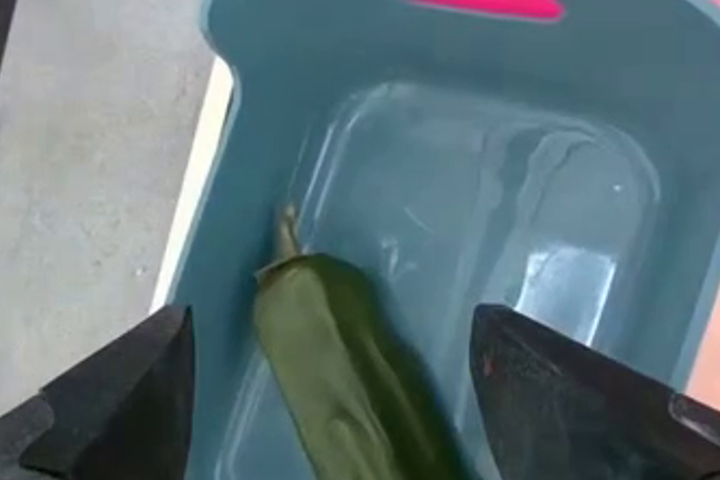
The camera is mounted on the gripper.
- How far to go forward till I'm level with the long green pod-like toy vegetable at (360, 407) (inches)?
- Roughly 3.2 inches.
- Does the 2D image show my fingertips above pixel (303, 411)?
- Yes.
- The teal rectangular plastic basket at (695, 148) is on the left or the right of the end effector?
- Right.
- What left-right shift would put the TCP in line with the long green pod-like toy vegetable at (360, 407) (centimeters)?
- Right by 1.7 centimeters.
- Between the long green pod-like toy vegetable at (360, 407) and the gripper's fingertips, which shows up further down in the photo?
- The long green pod-like toy vegetable at (360, 407).
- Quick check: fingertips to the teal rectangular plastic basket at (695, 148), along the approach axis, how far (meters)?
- Roughly 0.076 meters.
